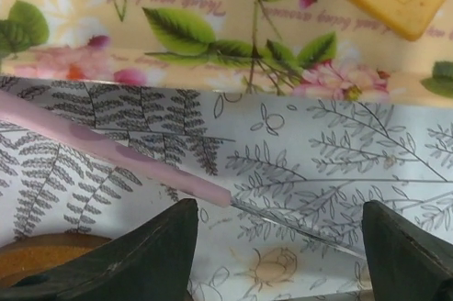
Moving forward 3 cm along where it's aimed, does the hand stay short of the floral tray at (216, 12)? True or false?
True.
Work out how far left or right the floral tray is from the claw.
2.2 cm to the left.
